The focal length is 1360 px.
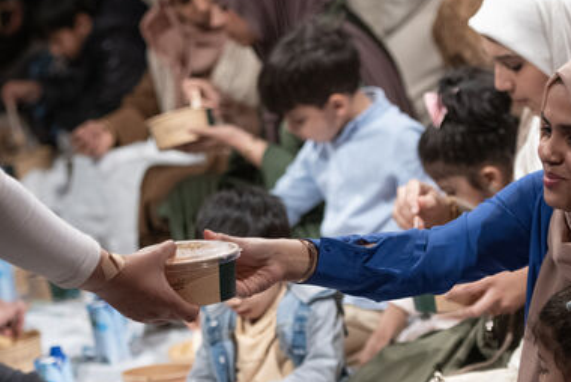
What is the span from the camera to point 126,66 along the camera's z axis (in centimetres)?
674

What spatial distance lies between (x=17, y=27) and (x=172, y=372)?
153 inches

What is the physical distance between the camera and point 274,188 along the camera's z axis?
15.8ft

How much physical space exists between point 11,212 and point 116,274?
0.97 ft

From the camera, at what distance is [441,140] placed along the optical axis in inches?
146

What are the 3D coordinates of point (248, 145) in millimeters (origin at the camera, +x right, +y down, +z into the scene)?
(-143, -177, 5289)

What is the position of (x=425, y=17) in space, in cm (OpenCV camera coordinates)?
(57, -70, 556)

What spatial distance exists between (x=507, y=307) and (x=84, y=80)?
390cm

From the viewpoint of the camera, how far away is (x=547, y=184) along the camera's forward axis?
2.49 m

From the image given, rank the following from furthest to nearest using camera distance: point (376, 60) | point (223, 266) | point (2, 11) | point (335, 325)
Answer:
1. point (2, 11)
2. point (376, 60)
3. point (335, 325)
4. point (223, 266)

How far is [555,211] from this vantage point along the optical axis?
2.60 m

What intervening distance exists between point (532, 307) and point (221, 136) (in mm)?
2734

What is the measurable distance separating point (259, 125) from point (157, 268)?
332 centimetres

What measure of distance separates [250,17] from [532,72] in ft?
8.37

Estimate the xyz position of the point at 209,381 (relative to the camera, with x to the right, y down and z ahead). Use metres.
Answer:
(-0.22, 0.55, 3.88)

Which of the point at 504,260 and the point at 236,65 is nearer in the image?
the point at 504,260

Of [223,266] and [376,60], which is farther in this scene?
[376,60]

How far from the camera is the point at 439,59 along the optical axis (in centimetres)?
548

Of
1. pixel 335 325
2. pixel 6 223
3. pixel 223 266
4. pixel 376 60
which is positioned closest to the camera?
pixel 6 223

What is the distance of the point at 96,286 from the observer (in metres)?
2.30

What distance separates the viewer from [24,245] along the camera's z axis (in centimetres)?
212

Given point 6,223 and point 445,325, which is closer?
point 6,223

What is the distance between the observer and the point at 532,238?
270 centimetres
